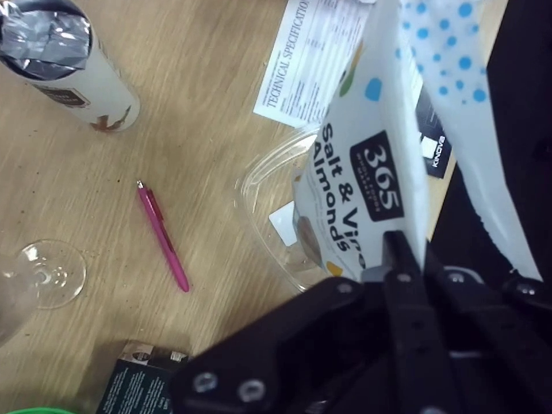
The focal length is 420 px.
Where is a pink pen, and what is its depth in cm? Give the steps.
Position in the image: (144, 191)
Opposite edges: (140, 180), (187, 291)
Size in pixels = √((187 - 140)² + (291 - 180)²) = 121 px
Actual size ≈ 14.0 cm
Depth = focal length × actual size / size in pixels = 420 × 14.0 / 121 = 48.6 cm
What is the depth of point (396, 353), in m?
0.087
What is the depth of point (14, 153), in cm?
46.0
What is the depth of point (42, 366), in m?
0.467
